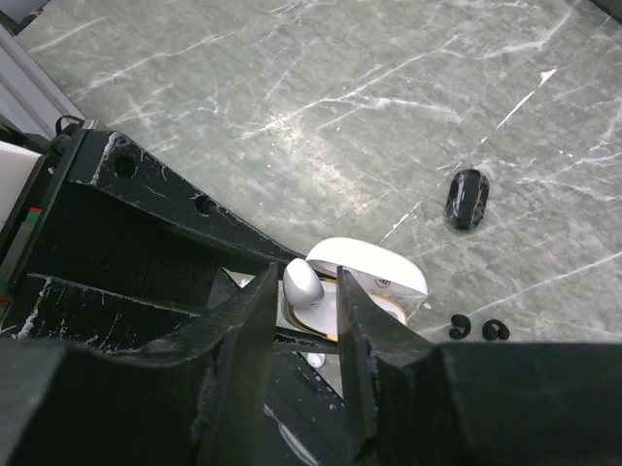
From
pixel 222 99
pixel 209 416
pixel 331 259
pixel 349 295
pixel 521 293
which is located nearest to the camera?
pixel 209 416

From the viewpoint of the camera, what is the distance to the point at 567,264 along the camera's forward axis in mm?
406

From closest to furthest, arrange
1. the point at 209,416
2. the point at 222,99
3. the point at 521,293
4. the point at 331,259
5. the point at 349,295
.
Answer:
the point at 209,416
the point at 349,295
the point at 331,259
the point at 521,293
the point at 222,99

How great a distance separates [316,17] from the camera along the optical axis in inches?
18.01

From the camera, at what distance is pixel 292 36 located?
0.457 m

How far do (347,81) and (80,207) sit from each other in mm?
378

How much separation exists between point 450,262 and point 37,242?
377mm

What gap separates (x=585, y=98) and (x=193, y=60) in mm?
457

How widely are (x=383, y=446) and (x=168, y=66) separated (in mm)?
503

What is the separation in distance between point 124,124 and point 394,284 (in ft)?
1.404

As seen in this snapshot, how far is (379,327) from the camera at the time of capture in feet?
0.291

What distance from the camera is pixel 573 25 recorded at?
436mm

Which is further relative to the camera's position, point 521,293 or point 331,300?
point 521,293

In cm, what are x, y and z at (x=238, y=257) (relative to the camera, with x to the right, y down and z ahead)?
(-3.4, 1.2, 16.4)

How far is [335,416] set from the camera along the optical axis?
40.0cm

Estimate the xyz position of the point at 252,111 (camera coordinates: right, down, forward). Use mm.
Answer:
(-77, -141, 448)

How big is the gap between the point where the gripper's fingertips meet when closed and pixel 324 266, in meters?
0.009

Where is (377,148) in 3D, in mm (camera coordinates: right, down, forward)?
(67, -94, 434)

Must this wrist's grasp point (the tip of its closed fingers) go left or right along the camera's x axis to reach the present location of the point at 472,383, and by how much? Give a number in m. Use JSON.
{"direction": "right", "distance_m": 0.018}

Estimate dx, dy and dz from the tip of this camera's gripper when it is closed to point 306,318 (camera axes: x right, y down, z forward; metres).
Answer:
(0.001, 0.017, 0.003)

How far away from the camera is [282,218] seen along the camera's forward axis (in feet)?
1.414

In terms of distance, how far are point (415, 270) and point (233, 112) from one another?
36.1cm

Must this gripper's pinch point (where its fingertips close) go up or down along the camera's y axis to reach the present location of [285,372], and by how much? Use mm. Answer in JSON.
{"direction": "down", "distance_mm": 133}

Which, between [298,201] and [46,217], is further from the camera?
[298,201]

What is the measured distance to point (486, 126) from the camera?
1.408 feet

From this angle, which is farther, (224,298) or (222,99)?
(222,99)

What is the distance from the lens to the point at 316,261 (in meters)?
0.150
